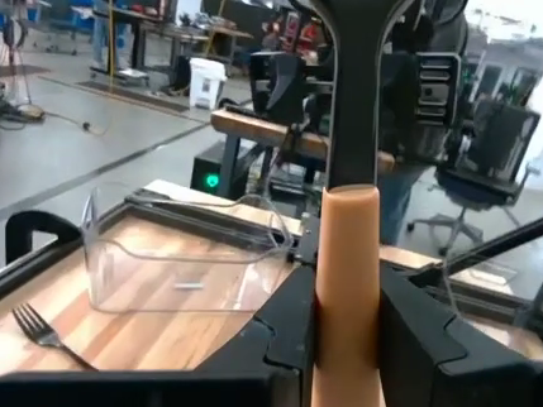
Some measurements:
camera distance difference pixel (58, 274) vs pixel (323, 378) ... 0.47 m
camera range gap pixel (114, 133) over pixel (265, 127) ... 2.39 m
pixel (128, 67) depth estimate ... 5.76 m
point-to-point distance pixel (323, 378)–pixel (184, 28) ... 5.90 m
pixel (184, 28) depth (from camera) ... 5.41 m
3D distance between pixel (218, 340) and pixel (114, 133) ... 3.99 m
